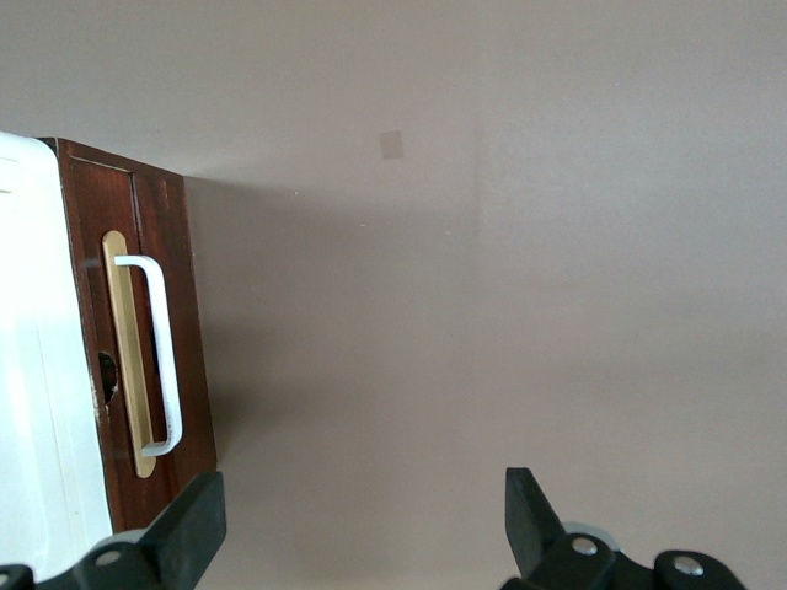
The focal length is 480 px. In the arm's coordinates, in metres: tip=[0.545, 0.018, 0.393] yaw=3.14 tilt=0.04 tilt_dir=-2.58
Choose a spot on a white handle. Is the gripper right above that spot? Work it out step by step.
White handle: at (145, 263)
Going straight down, the gripper lands at: (373, 297)
Error right in the picture ≈ -0.180 m
Error up in the picture ≈ 0.053 m
Picture right, in the arm's axes = (cos(yaw), sin(yaw)) = (cos(3.14), sin(3.14)) = (-1.000, 0.002)
Picture up, in the arm's axes = (-sin(yaw), cos(yaw)) = (-0.002, -1.000)
Move = error right × picture right + error up × picture up = -0.180 × (-1.000, 0.002) + 0.053 × (-0.002, -1.000) = (0.180, -0.053) m
Goal = tip + move = (0.545, 0.018) + (0.180, -0.053) = (0.725, -0.035) m
Length of the move = √(0.180² + (-0.053)²) = 0.188 m
Lined up (within 0.02 m)? 0.188 ≥ 0.02, so no
